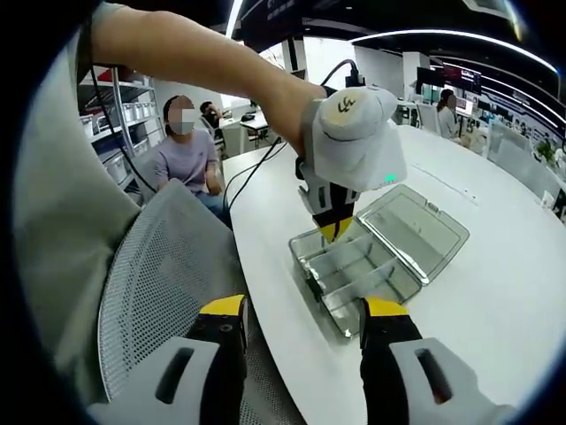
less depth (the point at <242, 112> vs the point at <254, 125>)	The point at <254, 125>
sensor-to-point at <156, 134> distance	2.21 m
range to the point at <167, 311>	0.15 m
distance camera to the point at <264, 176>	0.56 m
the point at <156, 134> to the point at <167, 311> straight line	3.34 m
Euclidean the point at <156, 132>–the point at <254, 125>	2.73 m
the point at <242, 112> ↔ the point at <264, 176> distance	2.34 m
